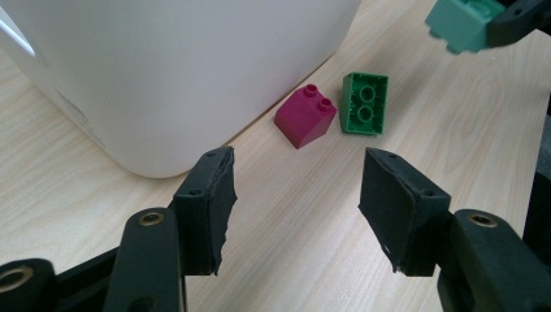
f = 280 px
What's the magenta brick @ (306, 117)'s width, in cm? ~4.0 centimetres
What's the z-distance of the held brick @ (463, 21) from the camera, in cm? ~15.1 centimetres
